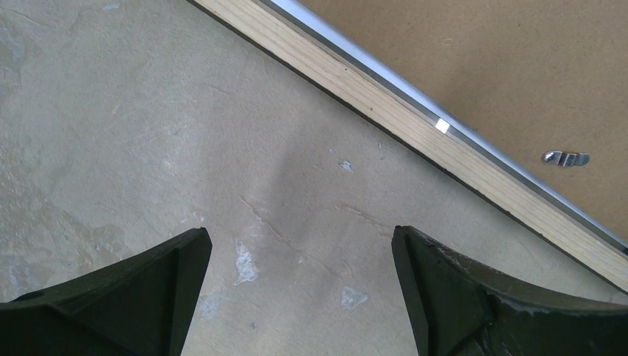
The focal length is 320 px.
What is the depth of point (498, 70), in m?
0.170
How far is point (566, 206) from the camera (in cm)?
18.6
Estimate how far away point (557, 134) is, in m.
0.178
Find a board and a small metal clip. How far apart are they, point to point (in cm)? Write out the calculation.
Board: pixel (481, 67), depth ≈ 16.9 cm
Small metal clip: pixel (565, 157), depth ≈ 18.1 cm
Gap in the image plane ≈ 7.2 cm
Depth gap = 18.1 - 16.9 = 1.2 cm
Straight-line distance = √(gap in the image plane² + depth gap²) = √(7.2² + 1.2²) = 7.3 cm
